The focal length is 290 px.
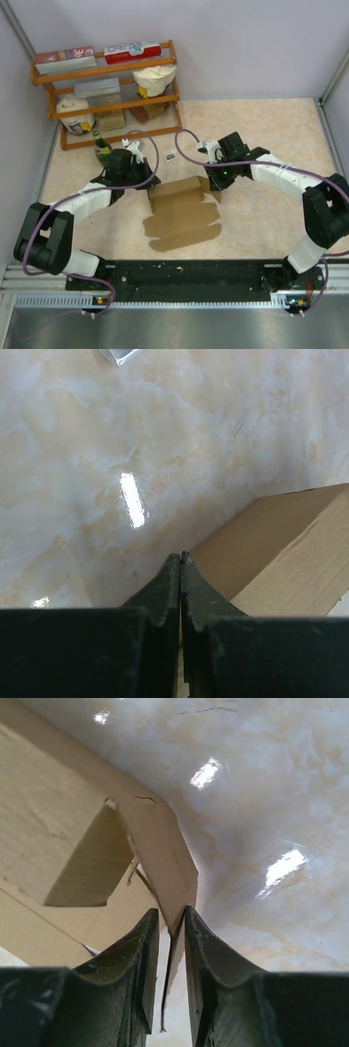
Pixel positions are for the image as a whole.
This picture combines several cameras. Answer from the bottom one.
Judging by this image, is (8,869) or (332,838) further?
(332,838)

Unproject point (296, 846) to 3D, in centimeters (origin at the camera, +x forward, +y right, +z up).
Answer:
(17.9, 7.7, 1.7)

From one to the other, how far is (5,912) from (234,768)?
0.699 feet

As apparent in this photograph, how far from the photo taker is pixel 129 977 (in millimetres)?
66

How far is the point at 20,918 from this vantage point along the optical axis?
238 millimetres

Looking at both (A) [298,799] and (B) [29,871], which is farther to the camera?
(A) [298,799]

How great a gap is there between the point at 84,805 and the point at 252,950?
16.0cm

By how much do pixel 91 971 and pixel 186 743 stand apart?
0.151 m

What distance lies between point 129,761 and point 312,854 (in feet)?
0.433

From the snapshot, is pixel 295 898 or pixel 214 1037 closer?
pixel 214 1037

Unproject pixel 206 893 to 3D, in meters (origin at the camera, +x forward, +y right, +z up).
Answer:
(0.203, 0.023, -0.015)

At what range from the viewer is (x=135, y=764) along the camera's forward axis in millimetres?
188

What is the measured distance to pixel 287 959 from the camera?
204 mm

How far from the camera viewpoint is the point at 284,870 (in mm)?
186

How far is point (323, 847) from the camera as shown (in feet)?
0.576

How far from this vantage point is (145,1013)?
8.6 cm

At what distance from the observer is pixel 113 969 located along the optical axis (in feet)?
0.241
